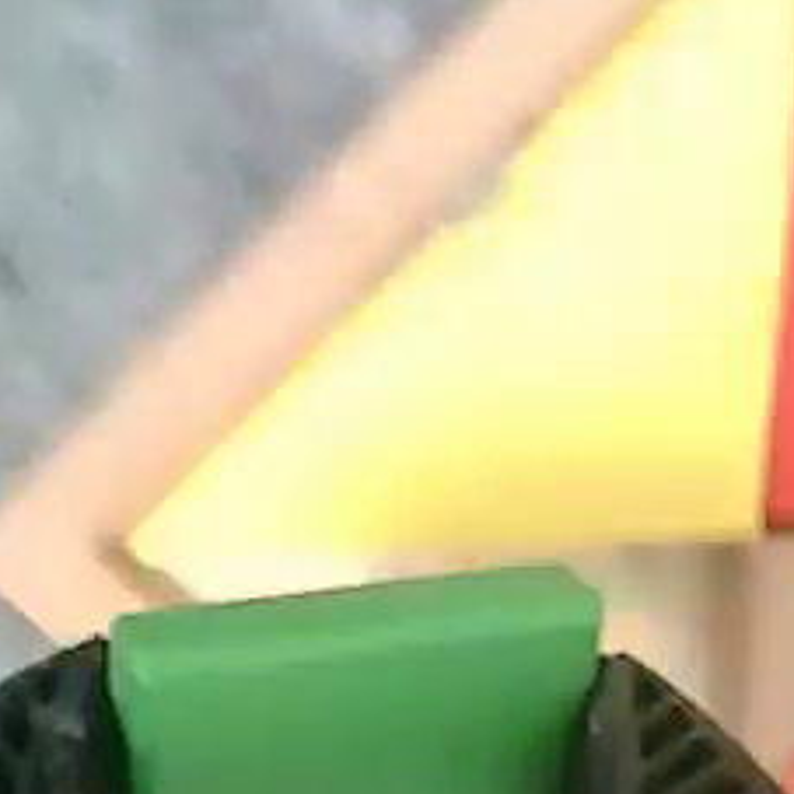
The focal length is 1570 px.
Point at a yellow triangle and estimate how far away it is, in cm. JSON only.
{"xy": [550, 383], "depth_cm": 16.6}
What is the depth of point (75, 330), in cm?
17.0
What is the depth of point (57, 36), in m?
0.16
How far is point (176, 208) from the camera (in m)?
0.17
